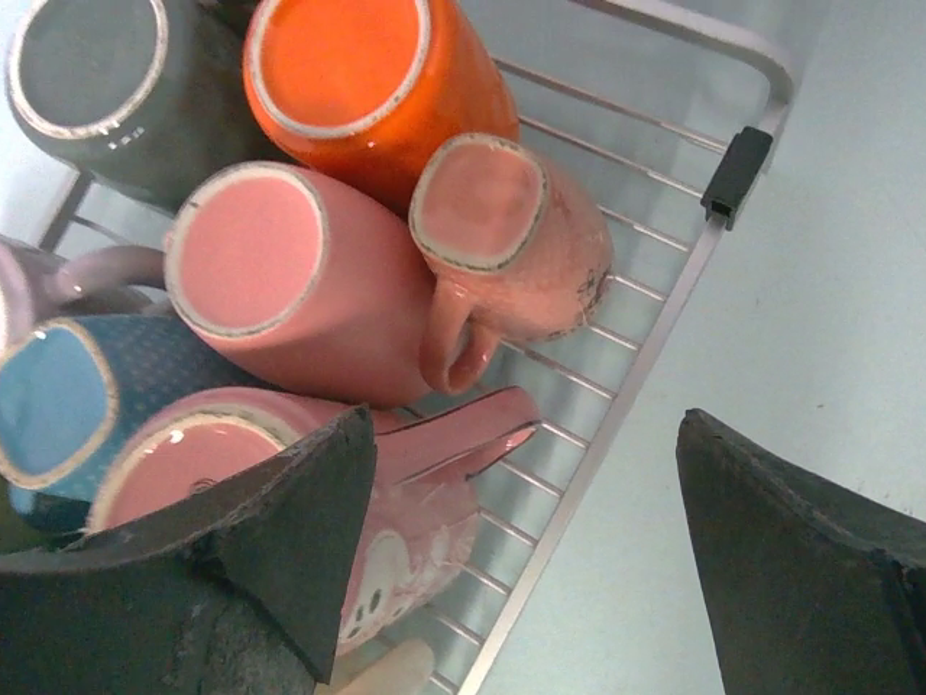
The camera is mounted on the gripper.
### Swinging the camera right or left would put the blue mug seen at (97, 369) farther from the centre of view. Which is it?
A: left B: right
B

### Coming at the blue mug seen at (97, 369) from the side opposite the gripper: is that from the left or right in the image?
A: right B: left
B

